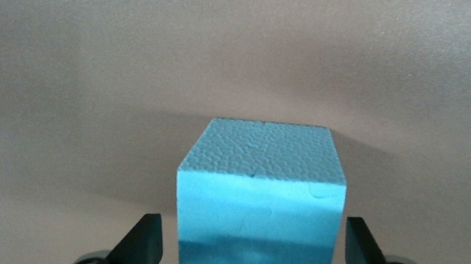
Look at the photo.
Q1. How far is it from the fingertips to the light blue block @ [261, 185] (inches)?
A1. Close to 2.4 inches.

